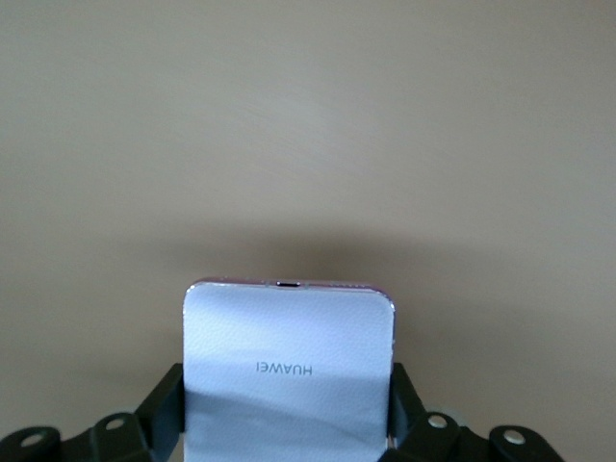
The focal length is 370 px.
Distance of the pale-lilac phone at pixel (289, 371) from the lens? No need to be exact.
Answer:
13 centimetres
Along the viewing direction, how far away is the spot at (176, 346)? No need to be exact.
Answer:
23 centimetres
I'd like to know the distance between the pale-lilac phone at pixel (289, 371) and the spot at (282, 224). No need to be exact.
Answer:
11 centimetres
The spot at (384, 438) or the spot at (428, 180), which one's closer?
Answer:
the spot at (384, 438)
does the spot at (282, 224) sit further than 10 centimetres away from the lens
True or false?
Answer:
true
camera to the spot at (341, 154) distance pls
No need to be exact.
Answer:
21 centimetres
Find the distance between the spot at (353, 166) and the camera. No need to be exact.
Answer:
21 centimetres
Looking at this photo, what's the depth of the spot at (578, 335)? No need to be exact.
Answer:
22 centimetres
